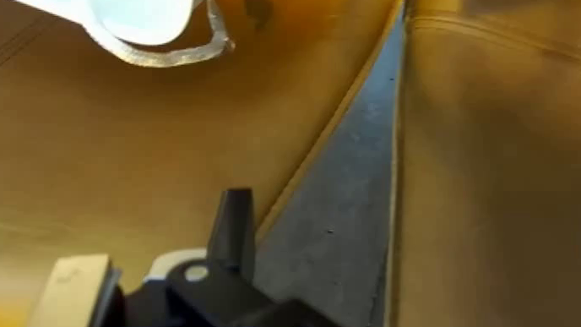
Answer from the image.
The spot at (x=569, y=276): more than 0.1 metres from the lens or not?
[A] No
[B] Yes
B
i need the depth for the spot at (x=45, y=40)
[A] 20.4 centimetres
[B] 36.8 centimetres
B
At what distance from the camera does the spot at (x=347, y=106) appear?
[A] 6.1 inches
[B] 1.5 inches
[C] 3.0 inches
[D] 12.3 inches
D
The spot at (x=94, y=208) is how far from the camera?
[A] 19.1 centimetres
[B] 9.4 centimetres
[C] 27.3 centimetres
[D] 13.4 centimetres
C
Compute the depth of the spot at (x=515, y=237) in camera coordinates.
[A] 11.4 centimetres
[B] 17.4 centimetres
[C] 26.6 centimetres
C
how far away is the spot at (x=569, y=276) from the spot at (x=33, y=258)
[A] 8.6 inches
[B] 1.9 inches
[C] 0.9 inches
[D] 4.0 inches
A
